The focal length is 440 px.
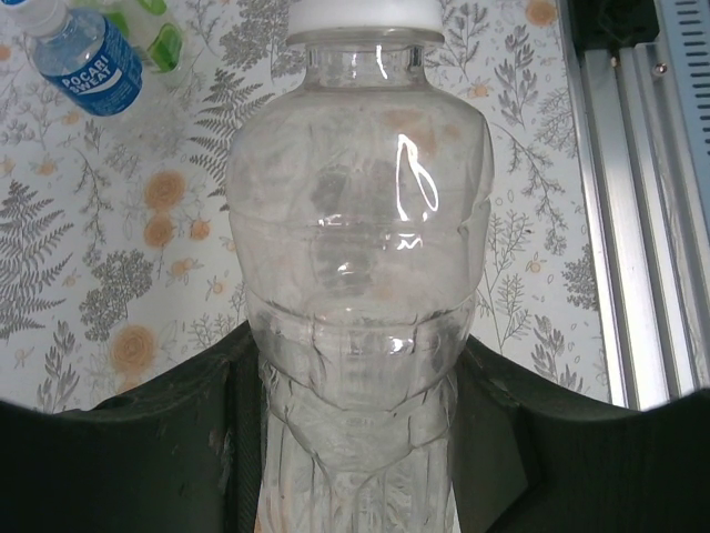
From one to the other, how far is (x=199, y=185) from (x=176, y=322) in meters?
0.127

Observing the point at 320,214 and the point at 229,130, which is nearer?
the point at 320,214

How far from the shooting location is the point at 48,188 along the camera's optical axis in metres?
0.420

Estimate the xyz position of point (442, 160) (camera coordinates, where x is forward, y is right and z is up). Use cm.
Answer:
(7.6, 1.6, 1.9)

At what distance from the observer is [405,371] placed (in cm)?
8.2

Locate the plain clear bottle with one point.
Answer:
[359,201]

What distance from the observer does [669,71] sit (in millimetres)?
381

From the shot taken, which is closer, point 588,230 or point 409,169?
point 409,169

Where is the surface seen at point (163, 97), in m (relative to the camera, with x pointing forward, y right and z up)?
(0.435, -0.189, 0.172)

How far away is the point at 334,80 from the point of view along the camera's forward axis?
0.080 meters

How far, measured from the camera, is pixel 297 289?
0.265 feet

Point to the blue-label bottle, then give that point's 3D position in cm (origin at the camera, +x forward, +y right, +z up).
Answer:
[90,62], at (30.4, -18.4, 14.5)

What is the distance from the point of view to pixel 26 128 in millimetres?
443

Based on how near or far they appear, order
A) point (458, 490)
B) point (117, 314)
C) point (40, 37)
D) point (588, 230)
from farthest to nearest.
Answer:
point (117, 314)
point (588, 230)
point (40, 37)
point (458, 490)

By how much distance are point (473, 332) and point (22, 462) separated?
12.76 inches

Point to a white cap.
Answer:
[364, 14]

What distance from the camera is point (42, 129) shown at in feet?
1.444

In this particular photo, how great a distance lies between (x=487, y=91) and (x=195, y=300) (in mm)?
320

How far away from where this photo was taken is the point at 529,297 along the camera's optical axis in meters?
0.342

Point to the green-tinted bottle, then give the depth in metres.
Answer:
(155,27), 0.376 metres

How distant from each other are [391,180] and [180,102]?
42.5 cm

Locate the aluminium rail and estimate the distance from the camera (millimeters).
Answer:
(637,201), 354 millimeters
